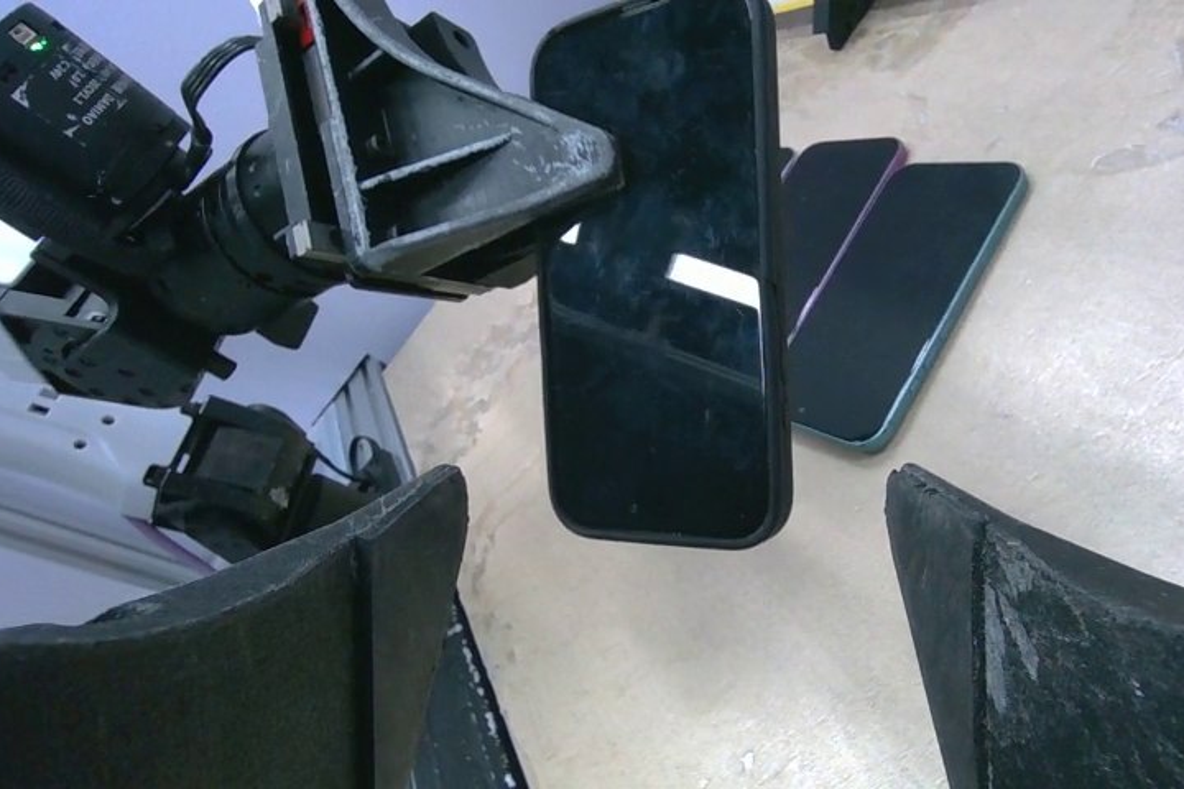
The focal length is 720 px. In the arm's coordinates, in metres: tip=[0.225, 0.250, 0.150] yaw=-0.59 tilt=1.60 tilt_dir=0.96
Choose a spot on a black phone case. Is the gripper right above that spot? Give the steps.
Black phone case: at (760, 110)
Going straight down, the gripper lands at: (956, 665)
Offset right in the image: about 0.039 m (measured parallel to the ground, though from here the point appears left of the landing spot)
Offset up in the image: about 0.087 m
Image right, in the arm's axes = (cos(yaw), sin(yaw)) = (cos(-0.59), sin(-0.59)) = (0.831, -0.556)
Image up, in the arm's axes = (-sin(yaw), cos(yaw)) = (0.556, 0.831)
Move = offset right * image right + offset up * image up = 0.039 * (0.831, -0.556) + 0.087 * (0.556, 0.831) = (0.081, 0.051) m
New position = tip + move = (0.225, 0.250) + (0.081, 0.051) = (0.306, 0.301) m
Length of the move = sqrt(0.081^2 + 0.051^2) = 0.096 m
Lined up (within 0.02 m)? 0.096 >= 0.02, so no
